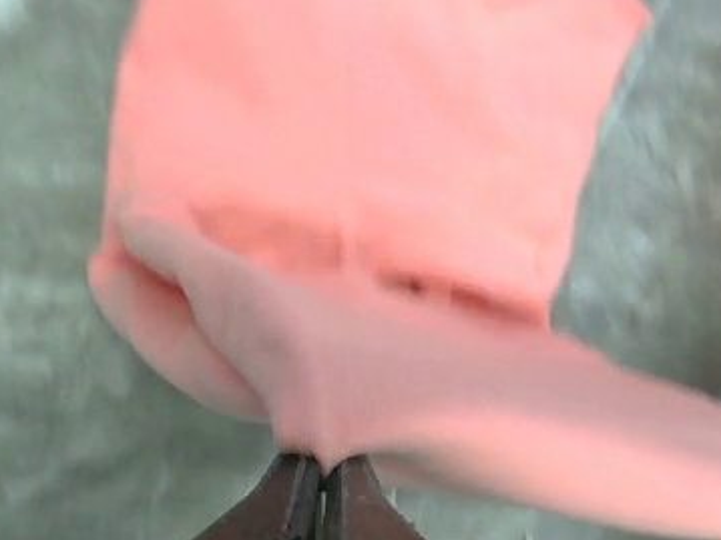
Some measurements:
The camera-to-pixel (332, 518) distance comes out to 9.9 cm.
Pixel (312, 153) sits 32.3 cm from the camera.
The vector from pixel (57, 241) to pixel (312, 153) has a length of 10.4 cm.
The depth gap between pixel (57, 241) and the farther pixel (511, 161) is 9.6 cm.
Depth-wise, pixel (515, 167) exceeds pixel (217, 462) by 6.6 cm.
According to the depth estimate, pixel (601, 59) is 41.4 cm from the camera.
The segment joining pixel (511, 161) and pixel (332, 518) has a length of 30.0 cm.
